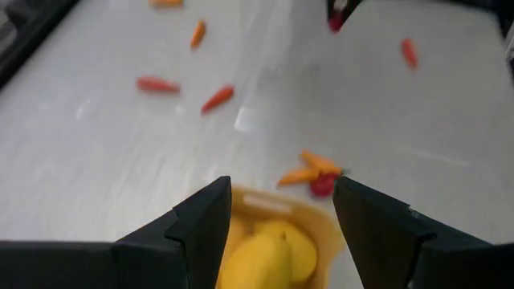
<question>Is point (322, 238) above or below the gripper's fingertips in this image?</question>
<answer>Point (322, 238) appears below the gripper's fingertips in the image.</answer>
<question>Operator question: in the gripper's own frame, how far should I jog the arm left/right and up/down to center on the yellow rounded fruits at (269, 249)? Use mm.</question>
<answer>The gripper should go 2 mm to the left and 91 mm down.</answer>
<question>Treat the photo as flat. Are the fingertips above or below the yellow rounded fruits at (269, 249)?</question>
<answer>In the photo, the fingertips are above the yellow rounded fruits at (269, 249).</answer>
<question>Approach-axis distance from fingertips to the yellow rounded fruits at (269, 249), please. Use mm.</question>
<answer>Looks like 69 mm.</answer>
